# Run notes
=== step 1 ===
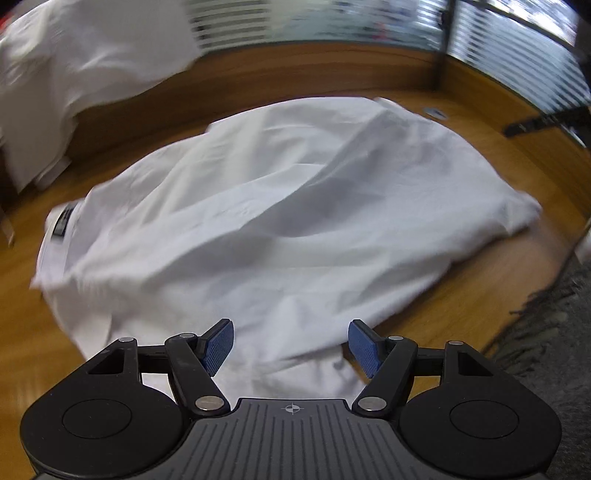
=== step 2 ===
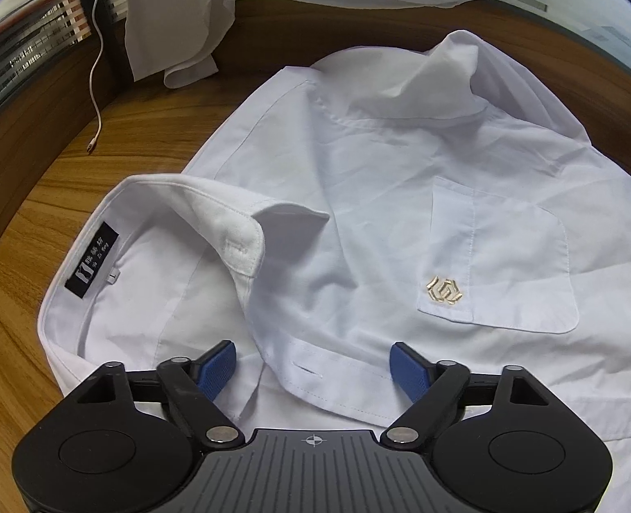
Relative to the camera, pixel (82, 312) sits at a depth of 6.3 inches.
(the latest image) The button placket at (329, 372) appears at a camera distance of 5.6 inches.
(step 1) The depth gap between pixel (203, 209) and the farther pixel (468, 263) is 1.8 inches.
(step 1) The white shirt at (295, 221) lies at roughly 9.6 inches from the camera.
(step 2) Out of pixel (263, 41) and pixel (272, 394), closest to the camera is pixel (272, 394).
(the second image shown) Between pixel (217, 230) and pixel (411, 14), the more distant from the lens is pixel (411, 14).
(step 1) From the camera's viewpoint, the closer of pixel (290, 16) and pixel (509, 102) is pixel (290, 16).
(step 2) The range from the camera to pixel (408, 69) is 7.5 inches.
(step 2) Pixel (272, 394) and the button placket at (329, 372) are 1.2 inches apart.
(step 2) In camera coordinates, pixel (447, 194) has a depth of 7.5 inches.
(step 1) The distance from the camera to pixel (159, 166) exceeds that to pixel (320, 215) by 1.6 inches.
